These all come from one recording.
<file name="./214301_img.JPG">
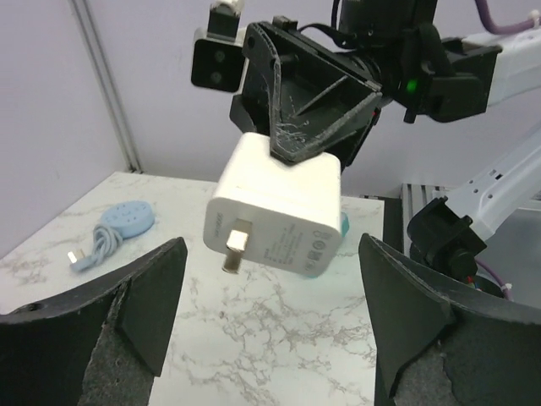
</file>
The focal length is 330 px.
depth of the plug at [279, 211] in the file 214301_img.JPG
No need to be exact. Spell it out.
five inches

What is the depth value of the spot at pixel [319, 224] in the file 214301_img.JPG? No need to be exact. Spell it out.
five inches

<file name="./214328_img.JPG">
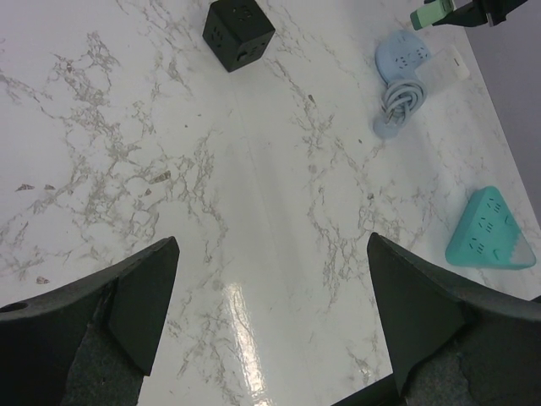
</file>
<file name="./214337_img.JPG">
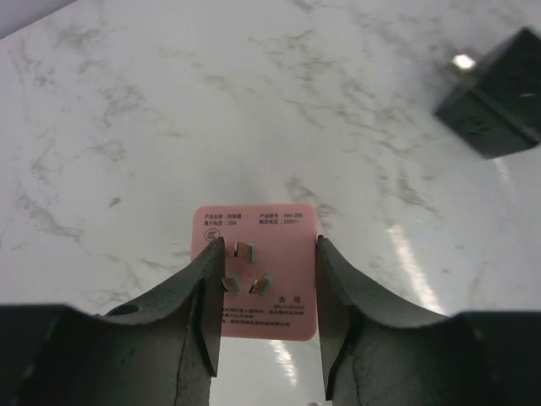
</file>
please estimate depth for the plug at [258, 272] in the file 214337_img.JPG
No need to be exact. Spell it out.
six inches

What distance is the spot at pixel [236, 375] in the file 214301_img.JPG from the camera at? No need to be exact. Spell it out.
seventeen inches

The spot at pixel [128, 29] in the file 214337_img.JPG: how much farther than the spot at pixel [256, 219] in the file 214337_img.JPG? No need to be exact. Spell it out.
five inches

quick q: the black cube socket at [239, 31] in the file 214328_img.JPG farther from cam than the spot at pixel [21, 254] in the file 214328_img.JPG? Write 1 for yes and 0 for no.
1

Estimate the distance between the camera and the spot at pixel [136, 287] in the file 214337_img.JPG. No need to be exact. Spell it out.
eleven inches

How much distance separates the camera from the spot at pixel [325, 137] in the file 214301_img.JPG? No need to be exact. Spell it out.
seven inches

